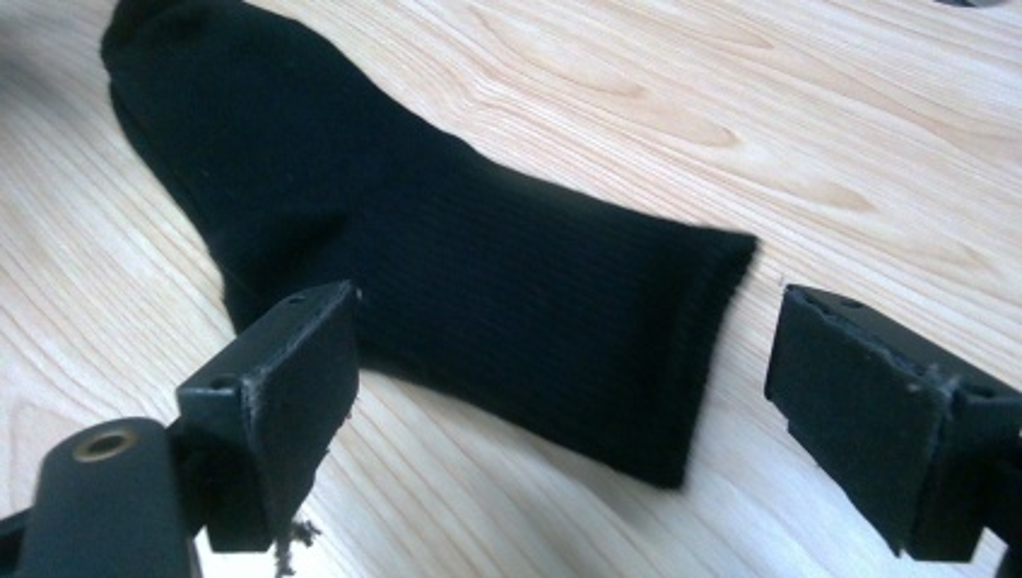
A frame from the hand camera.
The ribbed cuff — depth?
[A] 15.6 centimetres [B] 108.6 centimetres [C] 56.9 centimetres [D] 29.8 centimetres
[A] 15.6 centimetres
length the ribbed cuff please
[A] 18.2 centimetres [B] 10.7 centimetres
[B] 10.7 centimetres
